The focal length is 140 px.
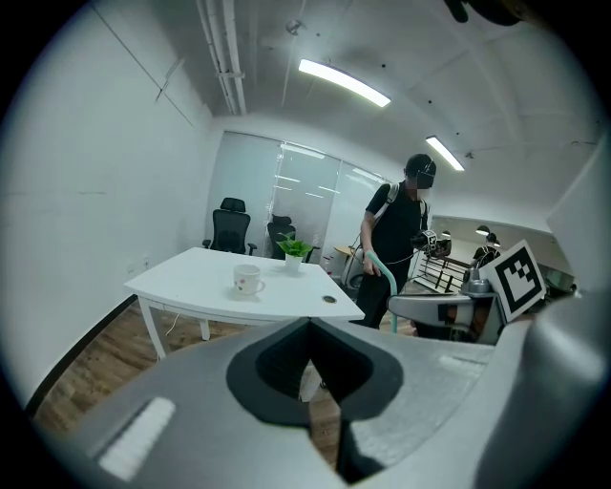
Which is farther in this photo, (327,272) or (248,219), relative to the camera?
(327,272)

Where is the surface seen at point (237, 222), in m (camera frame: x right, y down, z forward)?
(-0.965, -0.328, 1.863)

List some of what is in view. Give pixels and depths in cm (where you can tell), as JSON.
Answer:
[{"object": "straw", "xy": [380, 267]}, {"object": "marker cube", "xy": [520, 278]}, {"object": "black office chairs", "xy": [230, 227], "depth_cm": 181.8}]

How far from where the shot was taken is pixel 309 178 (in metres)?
2.373

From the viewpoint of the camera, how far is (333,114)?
2.135 m

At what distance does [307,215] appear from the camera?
2.507 metres

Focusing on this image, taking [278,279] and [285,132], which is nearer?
[278,279]

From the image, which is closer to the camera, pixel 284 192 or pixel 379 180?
pixel 284 192

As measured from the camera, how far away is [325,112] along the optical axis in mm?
2108

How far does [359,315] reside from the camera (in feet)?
1.671

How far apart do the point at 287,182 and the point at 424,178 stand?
2068 millimetres

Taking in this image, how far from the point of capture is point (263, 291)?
0.544 meters

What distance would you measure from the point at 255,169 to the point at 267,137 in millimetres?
612

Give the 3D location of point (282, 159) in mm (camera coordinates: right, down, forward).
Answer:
(-425, -1473, 2211)

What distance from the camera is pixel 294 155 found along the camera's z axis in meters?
2.237

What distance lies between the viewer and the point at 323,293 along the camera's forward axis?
24.87 inches

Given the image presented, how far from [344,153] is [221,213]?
7.692 ft

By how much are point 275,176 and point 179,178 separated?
4.787ft
